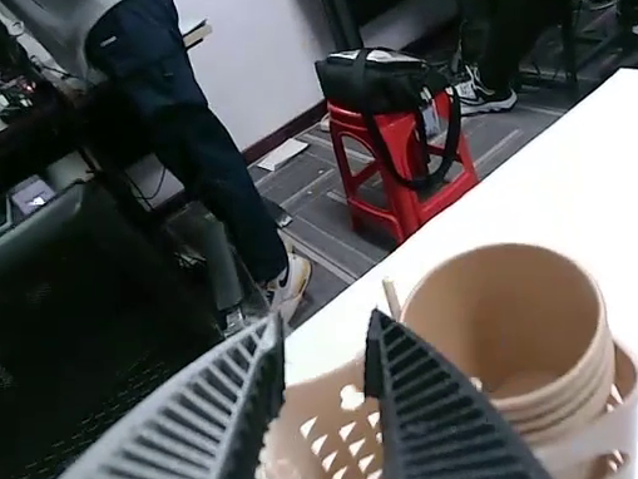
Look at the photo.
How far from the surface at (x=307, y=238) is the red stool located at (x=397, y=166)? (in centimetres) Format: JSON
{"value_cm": 50.6}
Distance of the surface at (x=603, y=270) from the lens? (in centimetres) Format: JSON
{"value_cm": 40.6}
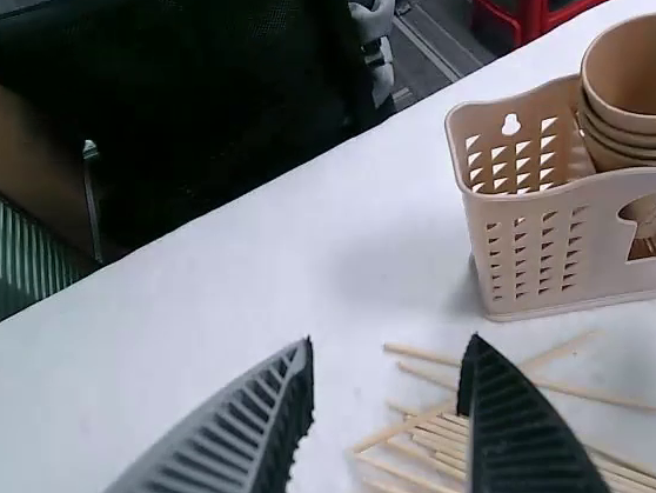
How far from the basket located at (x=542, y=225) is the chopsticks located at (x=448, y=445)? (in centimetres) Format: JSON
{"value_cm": 15.6}
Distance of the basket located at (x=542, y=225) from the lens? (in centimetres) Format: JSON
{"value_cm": 29.8}
